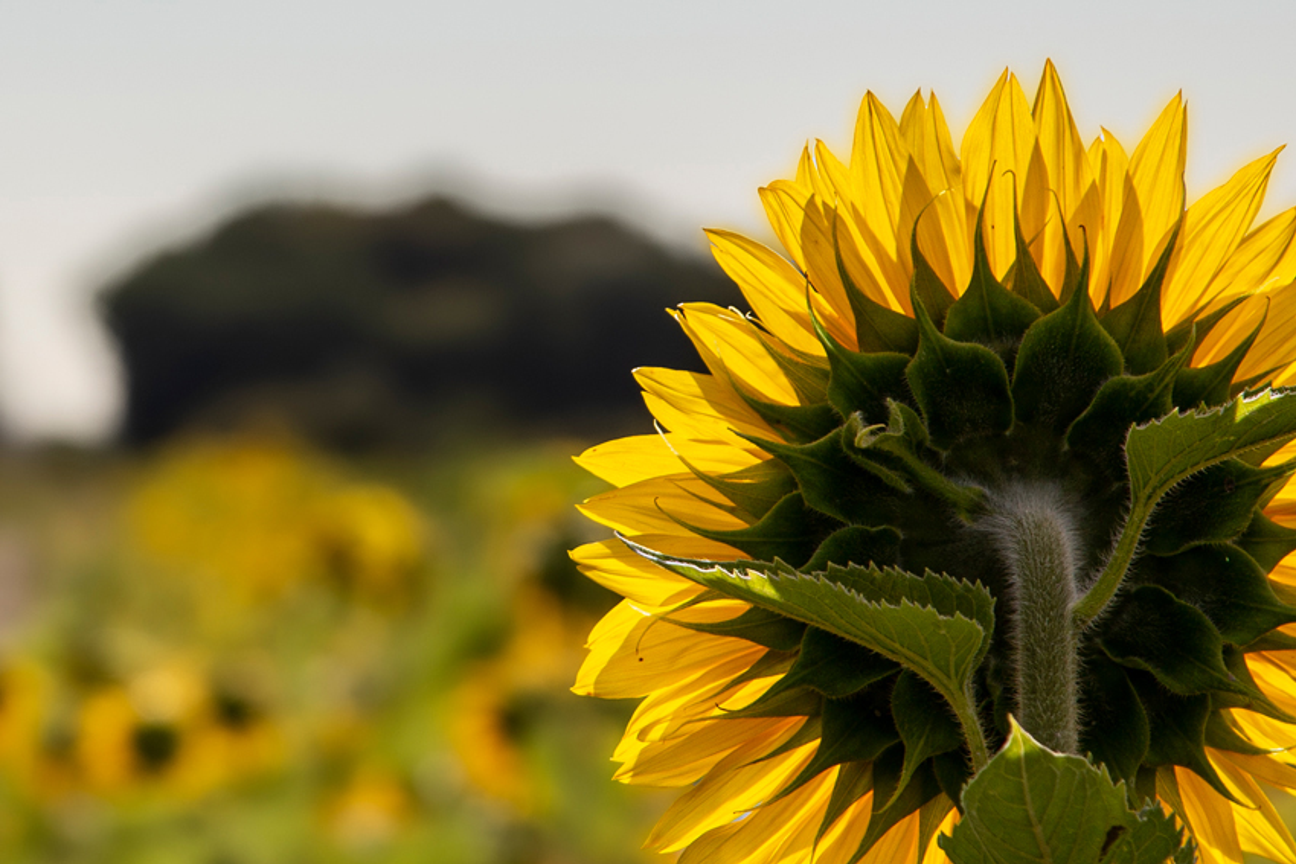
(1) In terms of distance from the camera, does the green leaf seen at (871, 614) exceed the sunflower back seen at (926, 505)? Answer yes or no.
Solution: no
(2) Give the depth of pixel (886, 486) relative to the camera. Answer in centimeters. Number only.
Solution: 44.4
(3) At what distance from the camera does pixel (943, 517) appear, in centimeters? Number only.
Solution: 44.5
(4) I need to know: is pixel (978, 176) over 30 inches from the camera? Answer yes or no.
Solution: no
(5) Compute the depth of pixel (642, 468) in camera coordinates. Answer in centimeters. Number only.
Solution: 50.1
